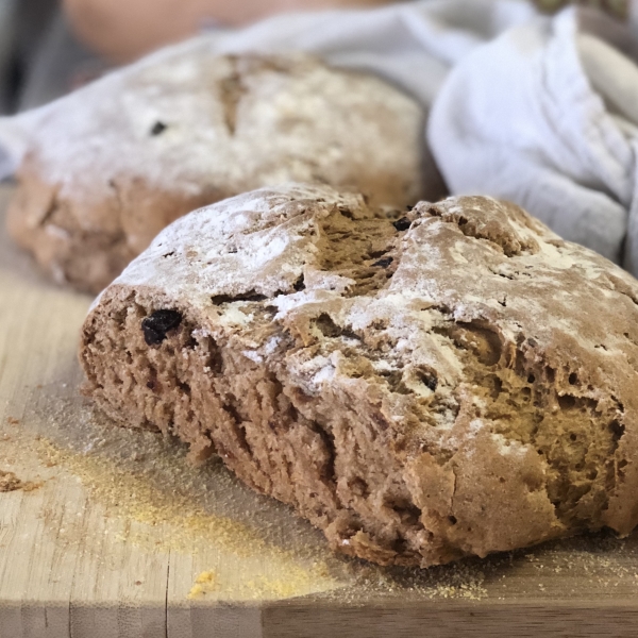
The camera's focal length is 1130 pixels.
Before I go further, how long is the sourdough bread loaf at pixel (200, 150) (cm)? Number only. 18.0
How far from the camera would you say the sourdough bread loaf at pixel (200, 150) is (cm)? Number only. 49.0
